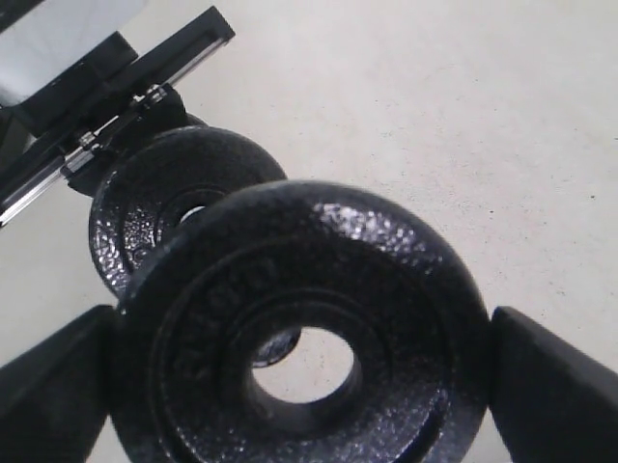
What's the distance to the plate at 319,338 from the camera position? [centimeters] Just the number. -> 9.7
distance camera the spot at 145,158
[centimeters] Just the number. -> 19.6
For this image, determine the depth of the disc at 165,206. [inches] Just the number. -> 7.9
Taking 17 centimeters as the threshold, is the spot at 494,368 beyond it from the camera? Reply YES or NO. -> NO
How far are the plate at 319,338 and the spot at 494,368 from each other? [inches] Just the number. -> 1.5
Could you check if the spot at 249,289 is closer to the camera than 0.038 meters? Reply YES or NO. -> NO
